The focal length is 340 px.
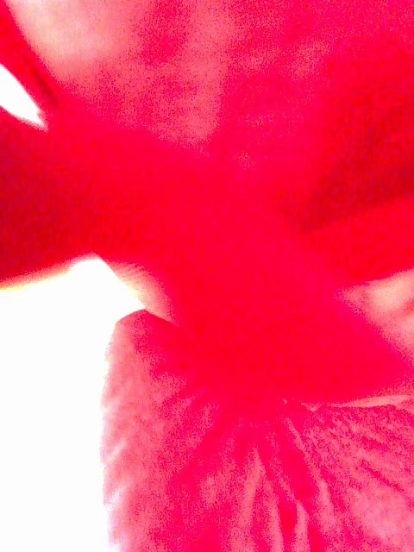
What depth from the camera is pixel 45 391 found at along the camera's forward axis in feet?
0.476

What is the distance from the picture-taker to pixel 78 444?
0.527ft

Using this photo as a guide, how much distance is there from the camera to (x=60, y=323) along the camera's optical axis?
12.9cm

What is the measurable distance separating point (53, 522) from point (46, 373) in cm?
11.4

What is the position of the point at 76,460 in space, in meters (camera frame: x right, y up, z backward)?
(-0.062, -0.090, -0.166)

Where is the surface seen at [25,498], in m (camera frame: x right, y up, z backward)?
(-0.096, -0.120, -0.182)

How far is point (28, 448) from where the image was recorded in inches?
6.41

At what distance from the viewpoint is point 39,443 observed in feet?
0.528

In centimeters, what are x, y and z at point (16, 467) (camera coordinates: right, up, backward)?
(-9.4, -9.7, -16.9)

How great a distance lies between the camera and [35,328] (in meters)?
0.130

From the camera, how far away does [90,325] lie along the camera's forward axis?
5.07 inches

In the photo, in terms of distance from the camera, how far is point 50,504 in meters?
0.184

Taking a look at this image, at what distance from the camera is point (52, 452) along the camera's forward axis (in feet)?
0.537

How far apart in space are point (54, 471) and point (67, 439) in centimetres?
2.7
